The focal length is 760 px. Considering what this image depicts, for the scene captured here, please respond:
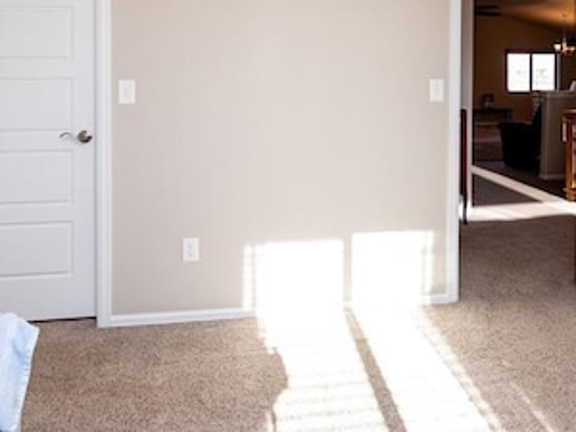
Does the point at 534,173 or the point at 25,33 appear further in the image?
the point at 534,173

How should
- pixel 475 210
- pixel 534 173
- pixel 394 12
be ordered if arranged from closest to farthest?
1. pixel 394 12
2. pixel 475 210
3. pixel 534 173

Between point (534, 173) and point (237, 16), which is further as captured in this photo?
point (534, 173)

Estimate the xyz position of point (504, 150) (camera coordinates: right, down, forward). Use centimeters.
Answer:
(321, -97, 1104)

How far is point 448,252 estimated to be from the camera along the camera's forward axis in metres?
4.02

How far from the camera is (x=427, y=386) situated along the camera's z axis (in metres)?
2.97

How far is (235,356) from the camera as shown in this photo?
3.33 metres

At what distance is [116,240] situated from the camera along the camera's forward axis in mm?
3719

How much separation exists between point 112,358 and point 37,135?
115 cm

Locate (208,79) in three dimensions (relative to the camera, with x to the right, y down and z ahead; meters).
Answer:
(-0.39, -0.67, 3.67)

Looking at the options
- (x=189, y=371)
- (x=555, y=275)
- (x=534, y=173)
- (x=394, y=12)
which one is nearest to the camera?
(x=189, y=371)

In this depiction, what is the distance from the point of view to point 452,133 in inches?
154

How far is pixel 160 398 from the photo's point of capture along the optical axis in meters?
2.91

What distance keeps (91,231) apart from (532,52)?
559 inches

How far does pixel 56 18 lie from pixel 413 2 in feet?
5.77

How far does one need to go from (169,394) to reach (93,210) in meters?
1.20

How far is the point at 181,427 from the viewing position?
2666 millimetres

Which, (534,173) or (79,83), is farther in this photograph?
(534,173)

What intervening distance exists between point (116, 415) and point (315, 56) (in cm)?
193

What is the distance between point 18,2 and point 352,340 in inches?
87.7

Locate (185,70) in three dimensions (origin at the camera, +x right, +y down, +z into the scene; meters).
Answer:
(-0.49, -0.71, 3.65)

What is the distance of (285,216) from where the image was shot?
12.6 ft

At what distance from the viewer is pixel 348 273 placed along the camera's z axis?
3.94 meters
